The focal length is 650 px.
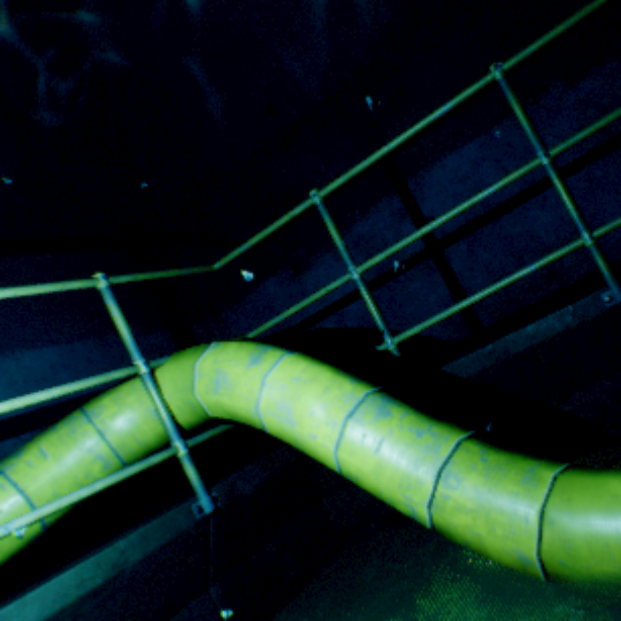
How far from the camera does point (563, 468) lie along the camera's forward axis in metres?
2.27

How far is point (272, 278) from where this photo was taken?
5.79m

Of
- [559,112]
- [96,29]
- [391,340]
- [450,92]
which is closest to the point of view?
[391,340]

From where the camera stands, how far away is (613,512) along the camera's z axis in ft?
6.45

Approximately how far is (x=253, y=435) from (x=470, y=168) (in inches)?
119

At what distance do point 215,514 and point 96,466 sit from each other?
64 centimetres

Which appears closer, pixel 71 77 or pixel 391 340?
pixel 391 340

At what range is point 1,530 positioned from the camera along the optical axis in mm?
2636

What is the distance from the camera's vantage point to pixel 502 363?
11.1 feet

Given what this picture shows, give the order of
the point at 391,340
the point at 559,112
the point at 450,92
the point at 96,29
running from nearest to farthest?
the point at 391,340
the point at 559,112
the point at 450,92
the point at 96,29

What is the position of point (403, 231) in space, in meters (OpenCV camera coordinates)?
(0.77, -0.63, 5.06)

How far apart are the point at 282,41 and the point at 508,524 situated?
4.11 m

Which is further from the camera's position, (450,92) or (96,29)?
(96,29)

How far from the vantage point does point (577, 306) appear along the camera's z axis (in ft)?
10.3

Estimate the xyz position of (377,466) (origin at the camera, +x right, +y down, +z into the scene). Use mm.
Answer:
(286, 623, 2604)

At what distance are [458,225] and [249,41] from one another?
85.1 inches

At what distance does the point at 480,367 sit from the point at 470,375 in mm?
77

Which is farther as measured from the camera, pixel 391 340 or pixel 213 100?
pixel 213 100

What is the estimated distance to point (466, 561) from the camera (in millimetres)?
3454

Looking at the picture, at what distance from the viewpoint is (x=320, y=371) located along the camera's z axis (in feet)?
9.65

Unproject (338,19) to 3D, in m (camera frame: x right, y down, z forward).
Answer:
(0.24, -2.19, 4.83)

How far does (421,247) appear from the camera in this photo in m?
5.00

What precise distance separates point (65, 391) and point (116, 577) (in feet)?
2.75
